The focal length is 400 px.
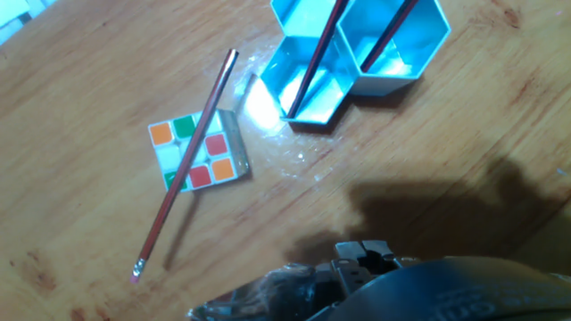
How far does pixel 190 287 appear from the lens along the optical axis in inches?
14.37

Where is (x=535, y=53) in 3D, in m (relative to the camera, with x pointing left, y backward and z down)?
(-0.202, -0.336, -0.091)

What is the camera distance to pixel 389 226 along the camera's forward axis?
351 millimetres

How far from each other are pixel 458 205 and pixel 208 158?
0.214 m

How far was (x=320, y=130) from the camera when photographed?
0.349 m

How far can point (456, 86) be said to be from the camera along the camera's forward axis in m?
0.340

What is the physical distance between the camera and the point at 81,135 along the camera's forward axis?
361mm

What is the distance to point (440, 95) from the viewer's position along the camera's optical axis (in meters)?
0.342

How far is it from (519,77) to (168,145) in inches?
11.41

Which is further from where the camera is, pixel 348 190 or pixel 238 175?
pixel 348 190

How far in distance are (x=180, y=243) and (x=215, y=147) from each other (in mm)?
114

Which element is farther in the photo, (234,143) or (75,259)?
(75,259)

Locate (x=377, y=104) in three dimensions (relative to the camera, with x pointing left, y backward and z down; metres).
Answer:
(-0.074, -0.345, -0.050)

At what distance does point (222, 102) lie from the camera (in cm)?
35.3

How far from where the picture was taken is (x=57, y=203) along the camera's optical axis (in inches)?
14.44

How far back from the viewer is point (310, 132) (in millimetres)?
350

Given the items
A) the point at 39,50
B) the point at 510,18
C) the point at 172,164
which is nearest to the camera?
the point at 172,164

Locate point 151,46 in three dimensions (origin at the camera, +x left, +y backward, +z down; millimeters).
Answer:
(122, -353, -101)

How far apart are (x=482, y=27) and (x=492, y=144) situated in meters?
0.098

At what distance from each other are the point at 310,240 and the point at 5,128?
292 mm

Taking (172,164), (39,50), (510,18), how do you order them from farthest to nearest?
1. (39,50)
2. (510,18)
3. (172,164)

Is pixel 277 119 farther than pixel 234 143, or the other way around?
pixel 277 119

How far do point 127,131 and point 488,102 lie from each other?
31.2 centimetres
